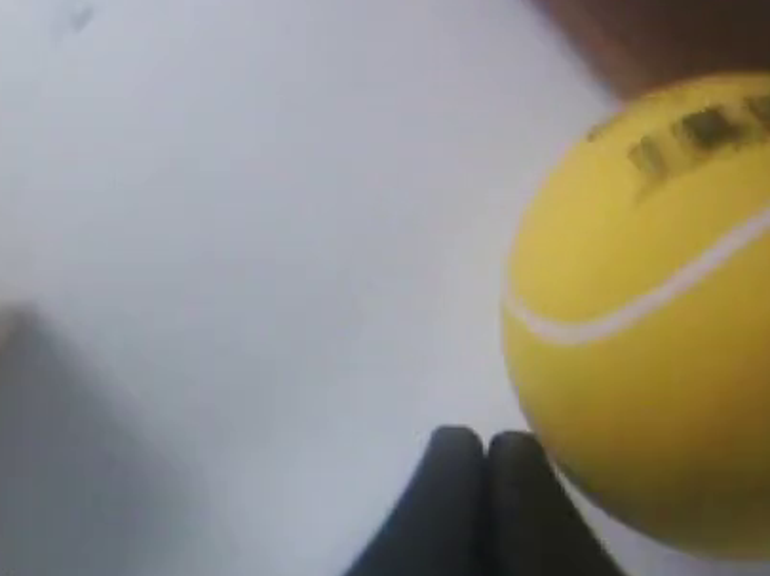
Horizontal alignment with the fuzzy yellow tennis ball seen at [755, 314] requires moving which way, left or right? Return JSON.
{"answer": "right"}
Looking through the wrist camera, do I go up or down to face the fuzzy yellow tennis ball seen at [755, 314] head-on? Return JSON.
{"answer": "up"}
